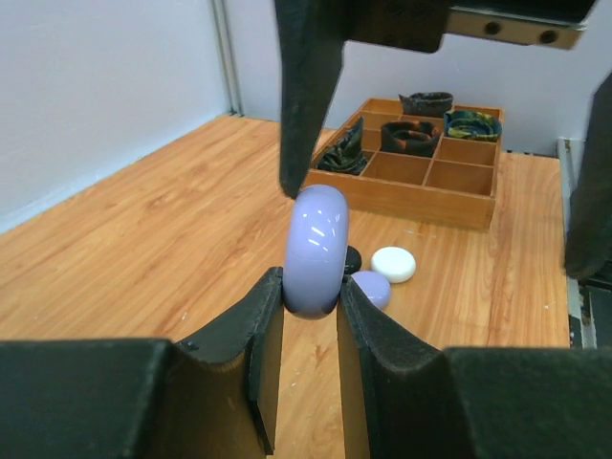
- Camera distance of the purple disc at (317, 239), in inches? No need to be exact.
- From the lens, the purple disc at (317, 239) is about 5 inches away.
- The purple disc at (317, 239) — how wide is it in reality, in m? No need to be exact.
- For the purple disc at (317, 239), the width is 0.02 meters.
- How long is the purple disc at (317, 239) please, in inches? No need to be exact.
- The actual length of the purple disc at (317, 239) is close to 2 inches.
